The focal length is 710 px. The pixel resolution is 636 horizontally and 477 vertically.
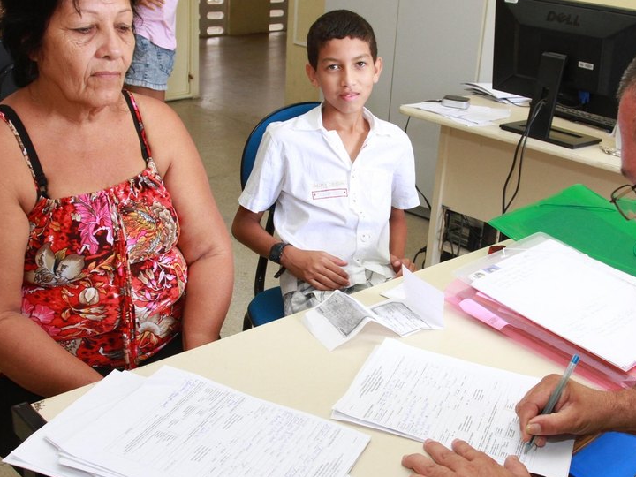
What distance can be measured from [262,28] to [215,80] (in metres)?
2.57

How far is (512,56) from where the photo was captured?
2486 millimetres

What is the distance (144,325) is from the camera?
150 cm

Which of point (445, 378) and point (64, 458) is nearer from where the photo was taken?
point (64, 458)

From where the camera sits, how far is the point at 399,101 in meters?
3.87

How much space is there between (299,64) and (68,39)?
12.2 ft

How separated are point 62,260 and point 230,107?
4.54 meters

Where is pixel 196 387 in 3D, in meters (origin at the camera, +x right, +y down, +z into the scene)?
(-0.18, 0.23, 1.10)

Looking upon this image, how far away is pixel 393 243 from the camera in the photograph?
78.9 inches

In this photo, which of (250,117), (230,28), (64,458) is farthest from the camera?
(230,28)

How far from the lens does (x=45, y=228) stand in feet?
4.38

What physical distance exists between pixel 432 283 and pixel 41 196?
784 mm

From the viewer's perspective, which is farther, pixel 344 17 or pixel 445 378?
pixel 344 17

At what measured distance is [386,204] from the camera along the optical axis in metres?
1.94

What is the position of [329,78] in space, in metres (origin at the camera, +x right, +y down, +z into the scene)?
(0.03, -0.42, 1.87)

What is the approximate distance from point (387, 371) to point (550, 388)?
0.27 meters

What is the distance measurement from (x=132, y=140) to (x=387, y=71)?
2604mm

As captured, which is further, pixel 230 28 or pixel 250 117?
pixel 230 28

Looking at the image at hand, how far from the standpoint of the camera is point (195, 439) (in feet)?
3.21

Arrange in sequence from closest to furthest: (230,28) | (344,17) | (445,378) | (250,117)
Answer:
(445,378)
(344,17)
(250,117)
(230,28)

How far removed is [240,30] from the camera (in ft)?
28.3

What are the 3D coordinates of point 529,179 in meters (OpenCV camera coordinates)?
(0.77, -0.21, 2.56)

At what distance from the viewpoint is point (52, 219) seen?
1.34 m
